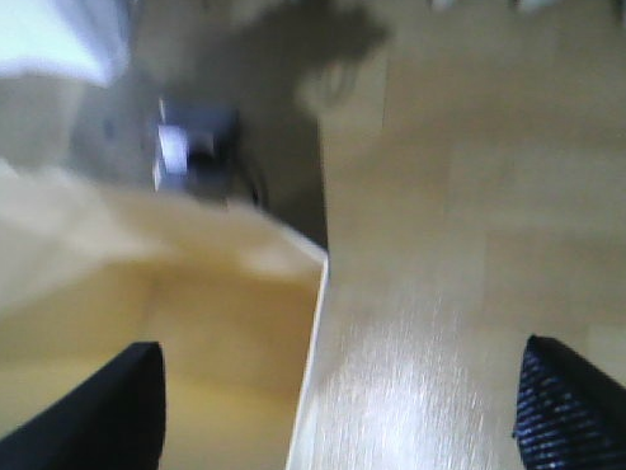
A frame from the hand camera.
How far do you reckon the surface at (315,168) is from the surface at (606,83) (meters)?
approx. 0.505 m
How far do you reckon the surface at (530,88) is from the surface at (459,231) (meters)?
approx. 0.274 m
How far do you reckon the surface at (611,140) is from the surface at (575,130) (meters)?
approx. 0.059 m
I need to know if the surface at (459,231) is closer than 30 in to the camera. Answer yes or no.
no
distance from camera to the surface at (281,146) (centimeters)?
approx. 106.5 cm
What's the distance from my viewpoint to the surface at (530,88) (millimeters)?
approx. 1040 mm
